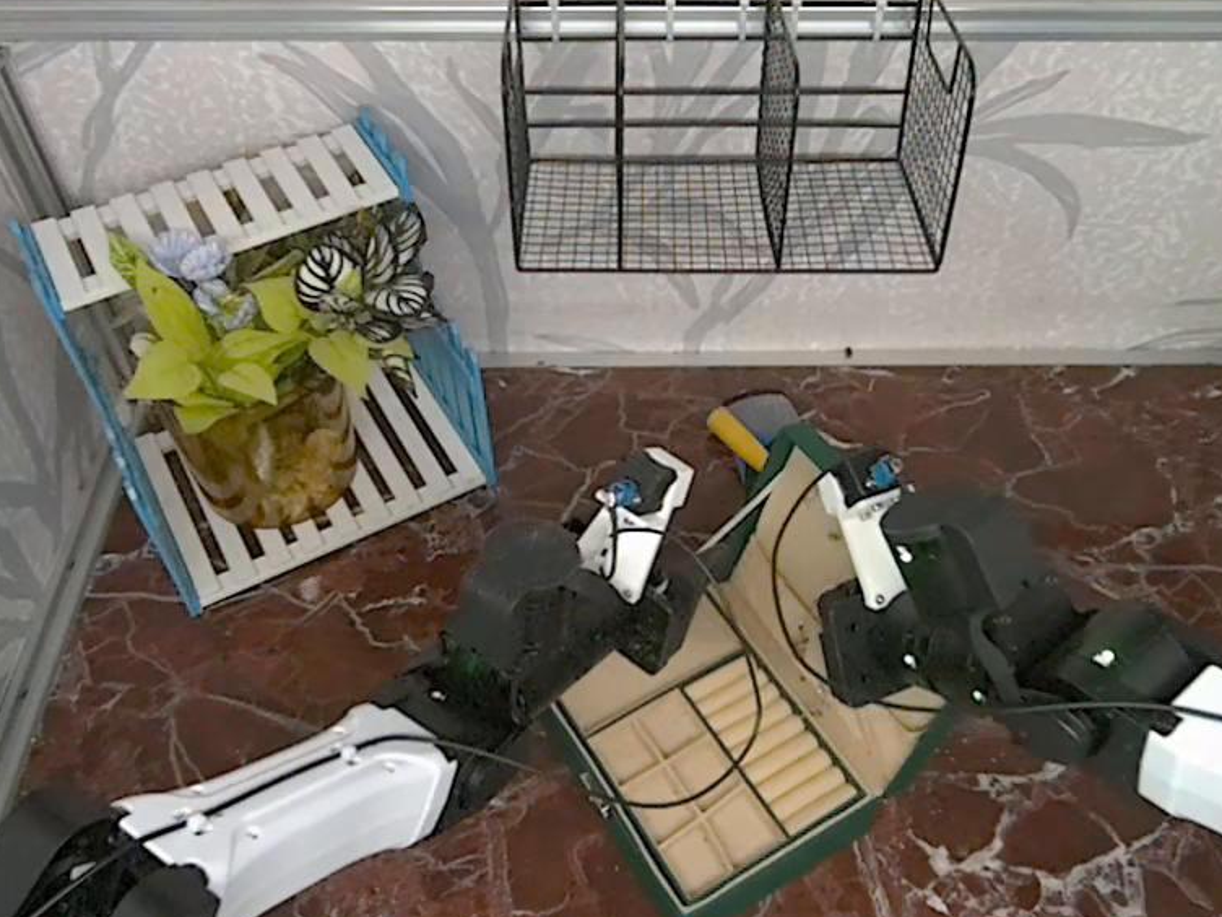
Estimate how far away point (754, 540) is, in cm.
96.9
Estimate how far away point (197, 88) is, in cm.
103.1
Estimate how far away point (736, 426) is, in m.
1.147
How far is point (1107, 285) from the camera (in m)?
1.219
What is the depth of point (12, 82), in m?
1.001
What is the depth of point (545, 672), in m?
0.702
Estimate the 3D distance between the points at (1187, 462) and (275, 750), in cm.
87.5
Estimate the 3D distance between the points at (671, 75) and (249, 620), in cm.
59.6
